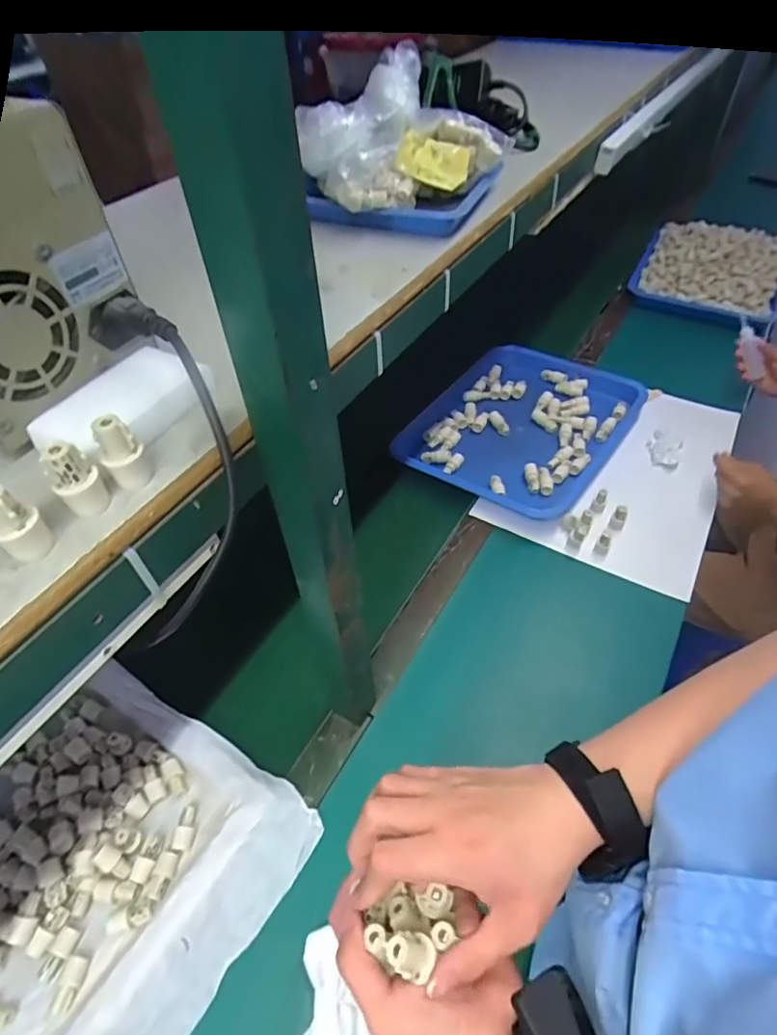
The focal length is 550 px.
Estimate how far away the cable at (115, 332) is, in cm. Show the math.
Edges: (124, 291), (181, 624)
True size ~ 22.2 cm
Size in the image = sqrt((181 - 124)**2 + (624 - 291)**2) = 338 px
Distance from the camera = focal length * true size / size in the image = 550 * 22.2 / 338 = 36.1 cm
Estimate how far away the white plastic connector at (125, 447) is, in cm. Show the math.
Edges: (95, 419), (146, 485)
True size ~ 4.7 cm
Size in the image = sqrt((146 - 95)**2 + (485 - 419)**2) = 83 px
Distance from the camera = focal length * true size / size in the image = 550 * 4.7 / 83 = 31.1 cm
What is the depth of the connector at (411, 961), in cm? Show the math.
Edges: (412, 931), (412, 984)
True size ~ 3.0 cm
Size in the image = 984 - 931 = 53 px
Distance from the camera = focal length * true size / size in the image = 550 * 3.0 / 53 = 31.1 cm
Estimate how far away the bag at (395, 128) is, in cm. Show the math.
Edges: (327, 198), (459, 112)
True size ~ 16.1 cm
Size in the image = sqrt((459 - 327)**2 + (198 - 112)**2) = 158 px
Distance from the camera = focal length * true size / size in the image = 550 * 16.1 / 158 = 56.0 cm
